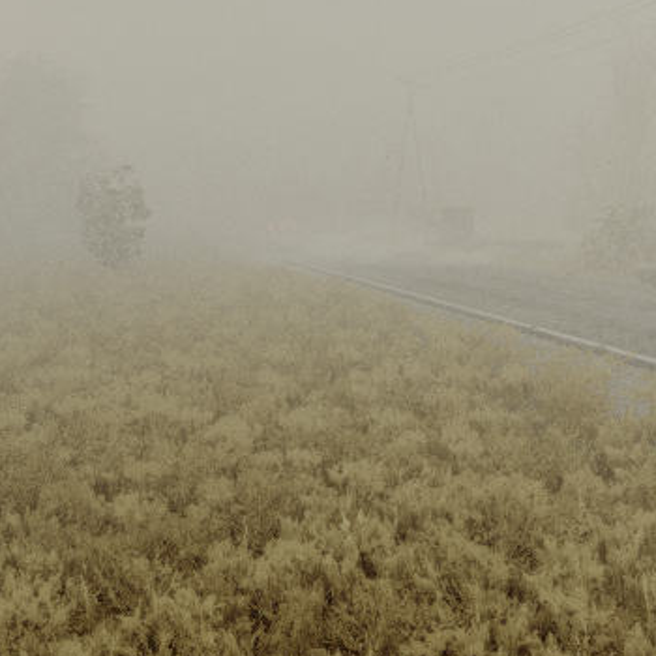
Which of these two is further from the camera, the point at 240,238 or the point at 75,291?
the point at 240,238

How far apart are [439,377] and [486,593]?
483cm

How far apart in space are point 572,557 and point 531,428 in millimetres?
3747

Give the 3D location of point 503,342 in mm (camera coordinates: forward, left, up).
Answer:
(13051, -3784, -256)

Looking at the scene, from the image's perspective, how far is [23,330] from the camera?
1460 cm

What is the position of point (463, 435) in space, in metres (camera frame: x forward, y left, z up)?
(7.52, -1.67, -1.29)

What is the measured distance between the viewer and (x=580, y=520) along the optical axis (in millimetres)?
5523

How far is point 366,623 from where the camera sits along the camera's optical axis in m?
4.46

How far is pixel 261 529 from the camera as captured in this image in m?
5.95

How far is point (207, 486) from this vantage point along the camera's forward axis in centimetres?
655

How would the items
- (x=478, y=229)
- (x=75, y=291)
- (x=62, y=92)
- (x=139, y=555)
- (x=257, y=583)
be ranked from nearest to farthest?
1. (x=257, y=583)
2. (x=139, y=555)
3. (x=75, y=291)
4. (x=62, y=92)
5. (x=478, y=229)

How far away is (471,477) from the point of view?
694cm

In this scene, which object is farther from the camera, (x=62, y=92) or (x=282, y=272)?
(x=62, y=92)

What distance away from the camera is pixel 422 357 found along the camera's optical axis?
1023 cm

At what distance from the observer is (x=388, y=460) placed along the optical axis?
731cm

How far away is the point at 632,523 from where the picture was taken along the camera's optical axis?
5604 mm

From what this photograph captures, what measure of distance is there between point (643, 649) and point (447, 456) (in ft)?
11.3

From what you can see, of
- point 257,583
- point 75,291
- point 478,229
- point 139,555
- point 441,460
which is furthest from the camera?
point 478,229

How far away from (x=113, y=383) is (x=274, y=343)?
11.7 feet

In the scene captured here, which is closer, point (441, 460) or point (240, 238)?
point (441, 460)

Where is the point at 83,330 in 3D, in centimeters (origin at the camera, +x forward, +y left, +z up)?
(1370, 557, -2)
